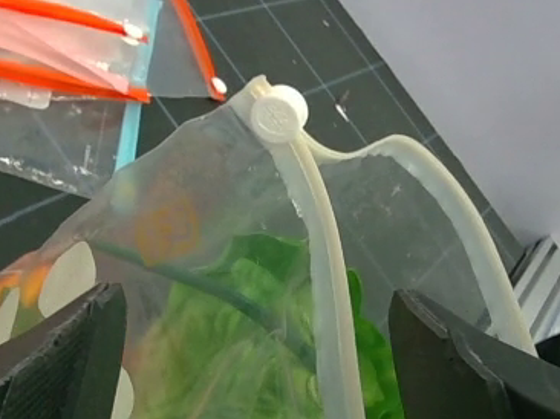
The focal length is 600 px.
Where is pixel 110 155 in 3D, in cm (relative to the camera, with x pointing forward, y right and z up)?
(43.1, -12.2, 3.9)

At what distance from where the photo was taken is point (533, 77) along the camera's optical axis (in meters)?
0.698

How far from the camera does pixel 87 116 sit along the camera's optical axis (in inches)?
17.14

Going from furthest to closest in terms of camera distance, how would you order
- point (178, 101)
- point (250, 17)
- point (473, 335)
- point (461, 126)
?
point (461, 126)
point (250, 17)
point (178, 101)
point (473, 335)

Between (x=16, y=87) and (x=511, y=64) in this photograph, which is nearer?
(x=16, y=87)

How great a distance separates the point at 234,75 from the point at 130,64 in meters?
0.119

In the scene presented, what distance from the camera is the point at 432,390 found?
0.363 feet

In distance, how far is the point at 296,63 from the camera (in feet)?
2.060

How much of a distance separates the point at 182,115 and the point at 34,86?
0.397 feet

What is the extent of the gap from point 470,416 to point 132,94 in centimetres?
40.4

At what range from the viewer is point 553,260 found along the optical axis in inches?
29.33

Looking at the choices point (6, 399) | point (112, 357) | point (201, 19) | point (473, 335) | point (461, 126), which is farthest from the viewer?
point (461, 126)

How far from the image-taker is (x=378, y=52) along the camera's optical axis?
74.1 cm

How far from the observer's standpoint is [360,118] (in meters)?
0.648

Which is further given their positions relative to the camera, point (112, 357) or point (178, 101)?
point (178, 101)

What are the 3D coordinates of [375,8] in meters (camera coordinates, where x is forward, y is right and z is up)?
(0.776, 0.122, 0.257)

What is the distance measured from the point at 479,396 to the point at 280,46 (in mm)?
573

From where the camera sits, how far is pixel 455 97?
2.483 ft

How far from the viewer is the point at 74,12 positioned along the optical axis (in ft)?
1.461

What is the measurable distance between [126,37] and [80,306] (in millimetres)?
384

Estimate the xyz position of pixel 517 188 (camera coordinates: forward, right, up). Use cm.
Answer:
(75.3, 29.7, 2.5)

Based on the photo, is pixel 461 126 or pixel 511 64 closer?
pixel 511 64

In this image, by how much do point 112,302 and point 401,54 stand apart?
0.693 meters
